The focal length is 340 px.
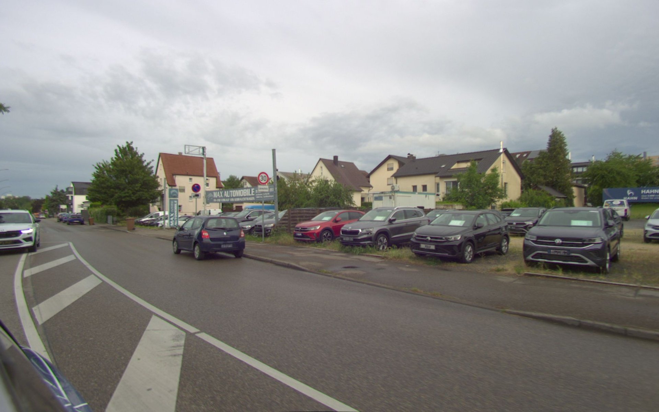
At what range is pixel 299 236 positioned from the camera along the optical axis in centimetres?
1491

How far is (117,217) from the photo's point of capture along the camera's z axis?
5081 centimetres

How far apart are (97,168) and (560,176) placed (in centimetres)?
6193

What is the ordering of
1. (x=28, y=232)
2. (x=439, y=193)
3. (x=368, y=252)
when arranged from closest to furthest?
(x=368, y=252) < (x=28, y=232) < (x=439, y=193)

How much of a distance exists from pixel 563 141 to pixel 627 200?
78.6ft

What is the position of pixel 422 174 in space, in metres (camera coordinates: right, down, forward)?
(12.83, -3.89, 44.83)

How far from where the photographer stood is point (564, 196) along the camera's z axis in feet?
165

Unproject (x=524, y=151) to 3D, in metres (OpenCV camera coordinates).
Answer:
(37.98, -9.89, 65.07)

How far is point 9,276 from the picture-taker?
26.6ft

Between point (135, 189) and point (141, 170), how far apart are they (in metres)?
3.66

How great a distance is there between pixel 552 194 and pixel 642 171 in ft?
64.0

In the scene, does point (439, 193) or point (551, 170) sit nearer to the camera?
point (439, 193)

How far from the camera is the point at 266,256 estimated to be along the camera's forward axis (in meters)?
11.4

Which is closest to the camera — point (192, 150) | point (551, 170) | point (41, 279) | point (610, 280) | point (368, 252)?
point (610, 280)

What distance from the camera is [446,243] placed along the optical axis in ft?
31.7

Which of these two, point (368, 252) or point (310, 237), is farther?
point (310, 237)

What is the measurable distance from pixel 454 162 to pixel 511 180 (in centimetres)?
776

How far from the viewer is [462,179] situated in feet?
107

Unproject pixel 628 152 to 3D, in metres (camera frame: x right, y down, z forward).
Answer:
(53.95, -9.00, 60.78)

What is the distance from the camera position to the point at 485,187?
3218cm

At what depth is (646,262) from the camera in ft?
29.3

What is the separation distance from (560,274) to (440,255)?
3.17 m

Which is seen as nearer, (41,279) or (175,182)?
(41,279)
